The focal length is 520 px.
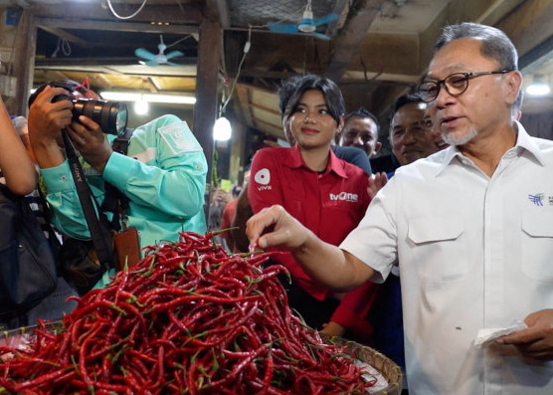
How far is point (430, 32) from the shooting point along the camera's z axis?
849 centimetres

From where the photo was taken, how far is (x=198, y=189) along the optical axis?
8.77ft

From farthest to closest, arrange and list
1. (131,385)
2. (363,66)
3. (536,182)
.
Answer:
(363,66) → (536,182) → (131,385)

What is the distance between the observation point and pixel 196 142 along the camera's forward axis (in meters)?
2.82

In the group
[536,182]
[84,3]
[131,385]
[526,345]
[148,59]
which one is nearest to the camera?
[131,385]

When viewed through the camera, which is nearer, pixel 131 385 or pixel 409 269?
pixel 131 385

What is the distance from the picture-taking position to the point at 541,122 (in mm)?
9625

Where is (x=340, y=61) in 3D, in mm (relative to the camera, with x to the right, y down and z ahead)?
(863, -1832, 7042)

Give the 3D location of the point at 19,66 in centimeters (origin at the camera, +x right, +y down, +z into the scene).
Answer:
(-271, -138, 551)

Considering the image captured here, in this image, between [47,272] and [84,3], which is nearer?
[47,272]

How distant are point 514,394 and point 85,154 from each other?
2140 millimetres

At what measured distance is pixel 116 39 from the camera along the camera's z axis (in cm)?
832

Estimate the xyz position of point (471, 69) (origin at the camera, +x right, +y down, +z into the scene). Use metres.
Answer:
(0.84, -0.55, 2.24)

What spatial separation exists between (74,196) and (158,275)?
3.70 feet

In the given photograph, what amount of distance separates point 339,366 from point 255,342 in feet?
1.01

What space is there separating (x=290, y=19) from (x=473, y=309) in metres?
4.23

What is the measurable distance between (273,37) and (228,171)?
6.52 metres

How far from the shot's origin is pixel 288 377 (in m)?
1.48

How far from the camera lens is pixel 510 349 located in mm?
2048

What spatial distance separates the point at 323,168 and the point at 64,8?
388 centimetres

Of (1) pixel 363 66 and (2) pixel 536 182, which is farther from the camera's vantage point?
(1) pixel 363 66

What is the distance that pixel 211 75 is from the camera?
18.5ft

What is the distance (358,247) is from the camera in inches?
90.6
